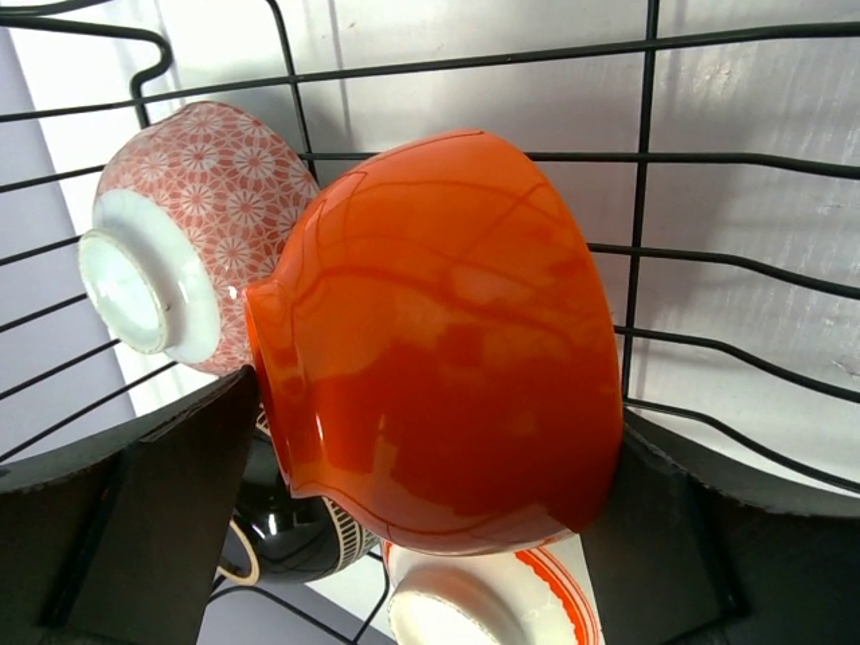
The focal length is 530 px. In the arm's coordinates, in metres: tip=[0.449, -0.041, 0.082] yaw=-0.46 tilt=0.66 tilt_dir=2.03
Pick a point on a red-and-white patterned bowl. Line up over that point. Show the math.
Red-and-white patterned bowl: at (190, 229)
Where the gripper would land: (511, 298)
Gap right in the image ≈ -0.088 m
Gap up in the image ≈ 0.031 m
Image right, in the arm's axes = (cos(yaw), sin(yaw)) = (cos(-0.46), sin(-0.46)) = (0.896, -0.444)
Image up, in the arm's axes = (-sin(yaw), cos(yaw)) = (0.444, 0.896)
Move = gap right × image right + gap up × image up = -0.088 × (0.896, -0.444) + 0.031 × (0.444, 0.896) = (-0.065, 0.067) m
Goal = tip + move = (0.449, -0.041) + (-0.065, 0.067) = (0.384, 0.026) m
Length of the move = √((-0.065)² + 0.067²) = 0.093 m
Lined up already (within 0.02 m)? 0.093 ≥ 0.02, so no
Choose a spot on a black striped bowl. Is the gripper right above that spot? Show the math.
Black striped bowl: at (289, 531)
Where the gripper would land: (511, 298)
Gap right in the image ≈ -0.061 m
Gap up in the image ≈ -0.097 m
Image right, in the arm's axes = (cos(yaw), sin(yaw)) = (cos(-0.46), sin(-0.46)) = (0.896, -0.444)
Image up, in the arm's axes = (-sin(yaw), cos(yaw)) = (0.444, 0.896)
Move = gap right × image right + gap up × image up = -0.061 × (0.896, -0.444) + (-0.097) × (0.444, 0.896) = (-0.098, -0.060) m
Goal = tip + move = (0.449, -0.041) + (-0.098, -0.060) = (0.351, -0.101) m
Length of the move = √((-0.098)² + (-0.060)²) = 0.115 m
Lined up (within 0.02 m)? 0.115 ≥ 0.02, so no
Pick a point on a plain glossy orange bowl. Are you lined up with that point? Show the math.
Plain glossy orange bowl: at (444, 337)
Where the gripper would land: (511, 298)
Gap right in the image ≈ 0.030 m (measured parallel to the ground, though from here the point appears left of the landing spot)
Gap up in the image ≈ 0.041 m (measured parallel to the ground, though from here the point appears below the landing spot)
Image right, in the arm's axes = (cos(yaw), sin(yaw)) = (cos(-0.46), sin(-0.46)) = (0.896, -0.444)
Image up, in the arm's axes = (-sin(yaw), cos(yaw)) = (0.444, 0.896)
Move = gap right × image right + gap up × image up = 0.030 × (0.896, -0.444) + 0.041 × (0.444, 0.896) = (0.045, 0.023) m
Goal = tip + move = (0.449, -0.041) + (0.045, 0.023) = (0.494, -0.018) m
Length of the move = √(0.045² + 0.023²) = 0.051 m
Lined up (within 0.02 m)? 0.051 ≥ 0.02, so no
